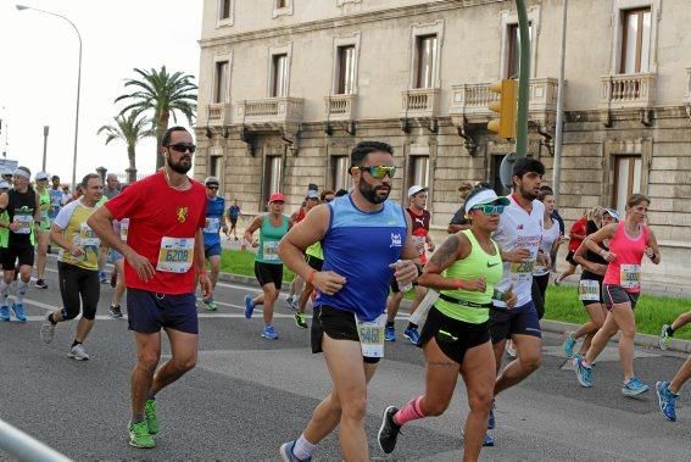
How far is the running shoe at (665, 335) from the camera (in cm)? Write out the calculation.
Edge pixels: (669, 324), (660, 349)
Physical size across the line of sight ≈ 31.6 cm
Size in the image = √((669 − 660)² + (349 − 324)²) = 27 px
Focal length ≈ 1040 px
Depth = focal length × physical size ÷ size in the image = 1040 × 31.6 ÷ 27 = 1217.2 cm
